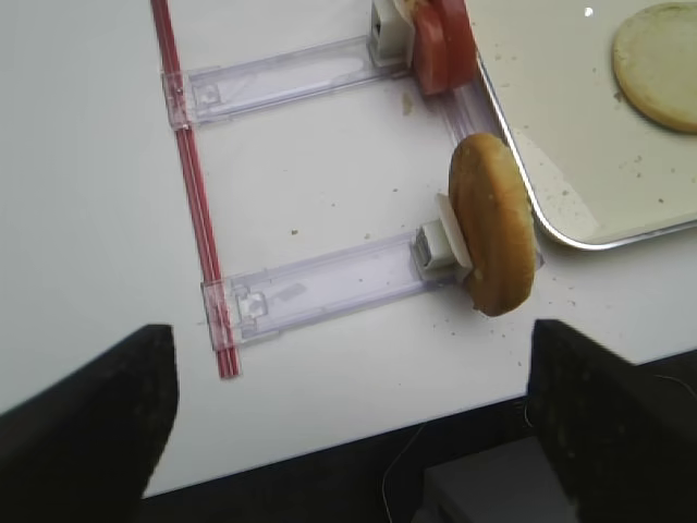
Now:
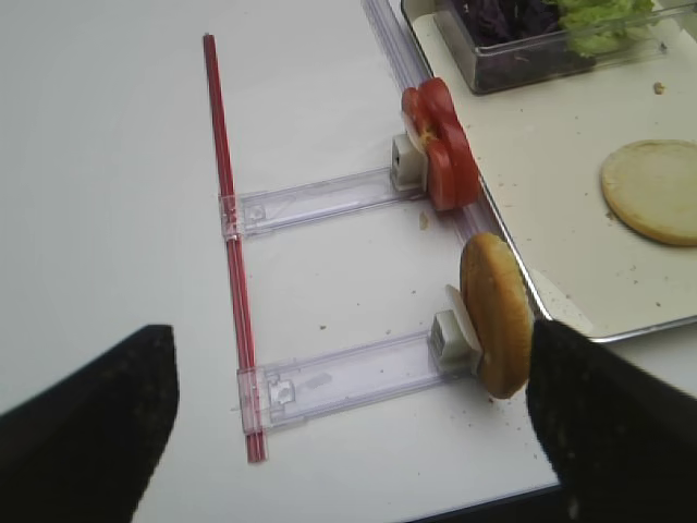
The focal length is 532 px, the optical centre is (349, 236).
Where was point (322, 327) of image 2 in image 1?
[294, 231]
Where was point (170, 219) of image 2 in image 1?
[105, 102]
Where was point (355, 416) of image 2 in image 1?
[333, 329]
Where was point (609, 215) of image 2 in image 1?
[617, 96]
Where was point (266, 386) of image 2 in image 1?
[234, 299]
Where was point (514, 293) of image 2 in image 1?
[518, 214]
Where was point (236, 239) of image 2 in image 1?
[187, 128]
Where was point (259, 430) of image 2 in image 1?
[230, 346]
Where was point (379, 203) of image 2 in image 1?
[355, 82]
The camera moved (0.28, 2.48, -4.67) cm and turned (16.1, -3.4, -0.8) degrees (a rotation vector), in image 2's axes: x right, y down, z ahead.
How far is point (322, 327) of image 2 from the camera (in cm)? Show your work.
Same point in image 1: (294, 231)
Lens distortion: small
Corrected for the turn = (294, 231) rotated by (-16.1, 3.4, 0.8) degrees = (323, 383)
Parallax in y = 383 - 327 = 56 px
Pixels from centre = 383 - 236 = 147 px
Depth = (focal length * move down - pixels from centre * move ahead) / parallax = (532 * 2.48 - 147 * (-4.67)) / 56 = (1319.36 - (-686.49)) / 56 = 2005.85 / 56 = 35.8 cm
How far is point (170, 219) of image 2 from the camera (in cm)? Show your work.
Same point in image 1: (105, 102)
Lens distortion: small
Corrected for the turn = (105, 102) rotated by (-16.1, 3.4, 0.8) degrees = (150, 253)
Parallax in y = 253 - 219 = 34 px
Pixels from centre = 253 - 236 = 17 px
Depth = (focal length * move down - pixels from centre * move ahead) / parallax = (532 * 2.48 - 17 * (-4.67)) / 34 = (1319.36 - (-79.39)) / 34 = 1398.75 / 34 = 41.1 cm
